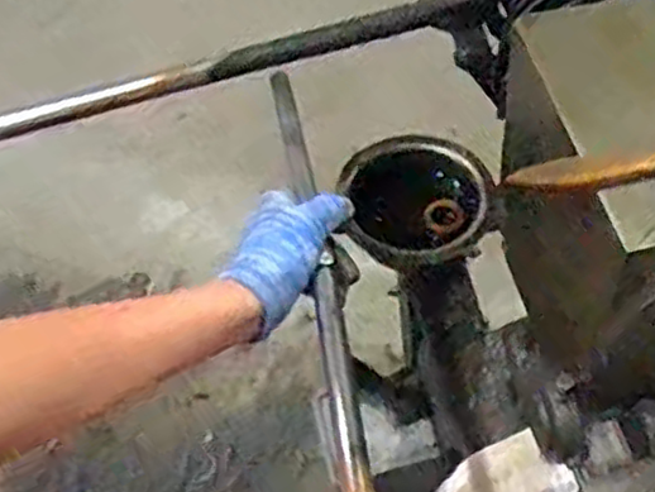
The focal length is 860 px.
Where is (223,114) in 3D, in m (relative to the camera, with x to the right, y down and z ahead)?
(-0.077, -0.100, 0.681)

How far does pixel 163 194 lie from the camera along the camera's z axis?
75.4cm

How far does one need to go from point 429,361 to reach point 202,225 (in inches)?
9.55

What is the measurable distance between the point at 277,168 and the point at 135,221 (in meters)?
0.129

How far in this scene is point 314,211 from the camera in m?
0.593

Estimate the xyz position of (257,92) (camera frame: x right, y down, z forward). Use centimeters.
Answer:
(-5.1, -11.6, 67.3)

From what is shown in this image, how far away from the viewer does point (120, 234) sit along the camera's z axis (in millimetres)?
788

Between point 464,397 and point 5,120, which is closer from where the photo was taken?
point 5,120

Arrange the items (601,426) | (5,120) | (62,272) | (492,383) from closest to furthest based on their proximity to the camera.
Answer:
(601,426) → (5,120) → (492,383) → (62,272)

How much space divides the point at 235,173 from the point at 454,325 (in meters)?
0.226

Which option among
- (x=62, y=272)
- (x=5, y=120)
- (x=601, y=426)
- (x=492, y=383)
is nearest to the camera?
(x=601, y=426)

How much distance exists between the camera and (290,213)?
1.925ft

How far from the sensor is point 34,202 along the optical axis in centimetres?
72.0

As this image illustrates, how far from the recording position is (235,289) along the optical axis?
56.0 cm

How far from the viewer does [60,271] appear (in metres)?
0.811

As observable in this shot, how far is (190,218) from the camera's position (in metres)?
0.789

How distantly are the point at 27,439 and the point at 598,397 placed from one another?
340mm

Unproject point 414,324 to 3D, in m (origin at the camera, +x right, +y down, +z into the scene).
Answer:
(0.073, 0.066, 0.720)

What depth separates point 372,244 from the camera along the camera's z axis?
0.716 meters

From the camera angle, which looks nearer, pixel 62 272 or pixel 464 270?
pixel 464 270

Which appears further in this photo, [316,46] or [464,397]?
[464,397]

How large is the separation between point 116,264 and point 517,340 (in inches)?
14.56

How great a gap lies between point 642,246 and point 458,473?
0.326 metres
